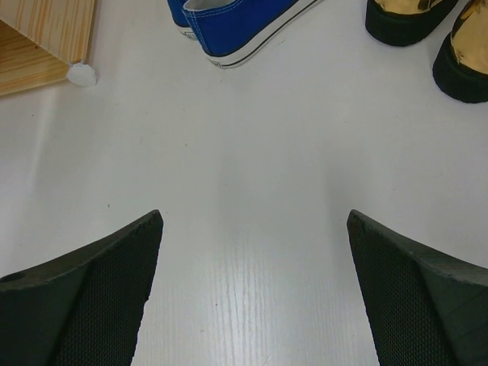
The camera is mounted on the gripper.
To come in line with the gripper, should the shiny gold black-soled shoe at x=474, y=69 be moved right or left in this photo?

Left.

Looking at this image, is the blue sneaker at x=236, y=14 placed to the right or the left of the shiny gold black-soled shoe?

Left.

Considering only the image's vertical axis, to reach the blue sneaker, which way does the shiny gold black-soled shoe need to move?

Up.

